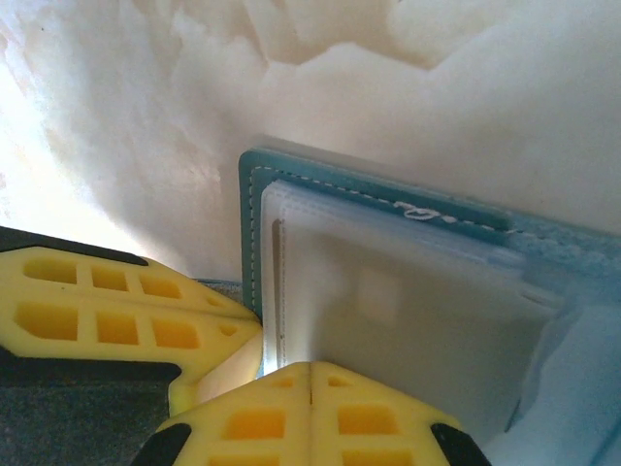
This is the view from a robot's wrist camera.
**Question:** Guess how far the spot at pixel x=409, y=269 is from the lens. Use millimetres. A rough figure will do.
**Answer:** Roughly 71 millimeters.

**Question:** Now find how far the spot at pixel x=501, y=348 is from the spot at pixel x=431, y=216. Use millimetres. A rough figure will do.
**Answer:** Close to 26 millimeters.

**Question:** How big is the depth gap between the spot at pixel x=232, y=141 and the spot at pixel x=501, y=348 (millimetres)? A rough figure will do.
**Answer:** That's about 26 millimeters.

**Question:** Which of the spot at pixel x=279, y=307 and the spot at pixel x=431, y=216 is at the greater distance from the camera?
**Answer:** the spot at pixel x=279, y=307

